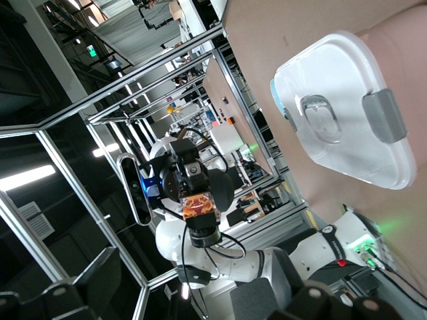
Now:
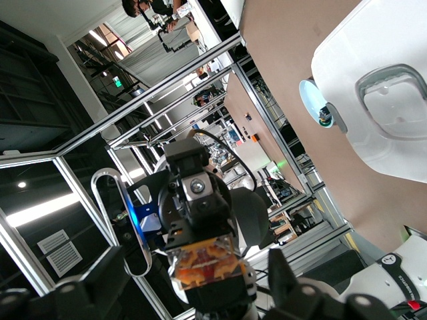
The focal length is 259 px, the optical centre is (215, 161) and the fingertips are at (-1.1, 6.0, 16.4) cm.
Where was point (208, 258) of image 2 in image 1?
[198, 203]
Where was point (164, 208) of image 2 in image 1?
[166, 180]
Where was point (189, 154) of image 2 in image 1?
[188, 151]
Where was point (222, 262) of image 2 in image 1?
[205, 205]
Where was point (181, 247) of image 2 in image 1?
[187, 197]
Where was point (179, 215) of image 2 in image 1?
[176, 185]
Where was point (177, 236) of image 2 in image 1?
[184, 192]
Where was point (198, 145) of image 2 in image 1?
[192, 142]
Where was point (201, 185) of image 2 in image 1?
[195, 168]
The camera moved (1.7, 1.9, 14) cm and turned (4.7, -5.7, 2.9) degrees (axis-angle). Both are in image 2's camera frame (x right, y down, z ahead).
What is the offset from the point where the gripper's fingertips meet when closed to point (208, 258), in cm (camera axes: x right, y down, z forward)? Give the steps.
Same point in image 1: (198, 203)
Lens distortion: small, but the point shifts too little to triangulate reliably
Depth ≈ 19.1 cm
Right of the camera = (x - centre x) * depth / focal length = (208 - 215) * 19.1 / 259 = -0.5 cm
Down from the camera = (y - centre y) * depth / focal length = (258 - 161) * 19.1 / 259 = 7.2 cm
Offset = (right, down, depth) - fingertips = (-0.5, 7.2, 19.1) - (-1.1, 6.0, 16.4) = (0.6, 1.2, 2.7) cm
If I closed now, would that point be between the fingertips? no
